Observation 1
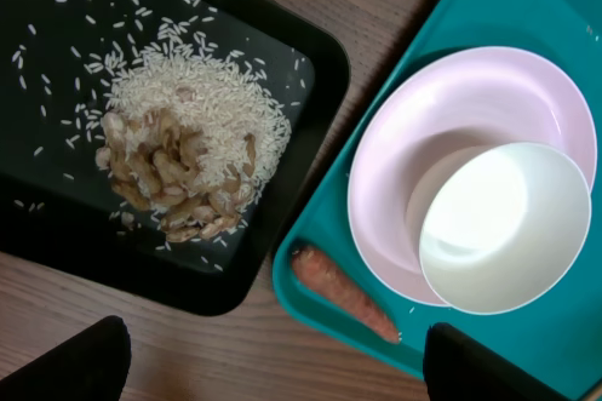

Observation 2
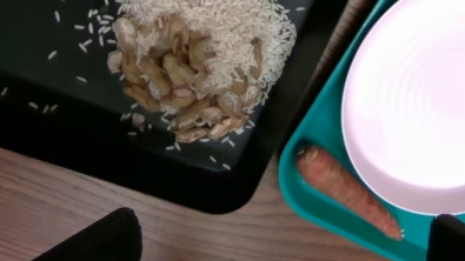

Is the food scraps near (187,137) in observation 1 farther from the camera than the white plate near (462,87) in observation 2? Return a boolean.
False
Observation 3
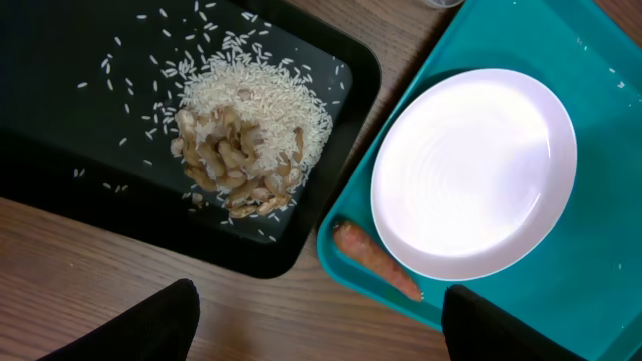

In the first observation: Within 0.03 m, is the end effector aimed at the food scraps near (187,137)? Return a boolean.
False
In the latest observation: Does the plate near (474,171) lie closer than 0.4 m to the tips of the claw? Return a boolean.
True
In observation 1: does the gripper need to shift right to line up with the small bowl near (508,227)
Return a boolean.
True
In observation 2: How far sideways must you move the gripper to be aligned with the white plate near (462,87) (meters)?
Right 0.134 m
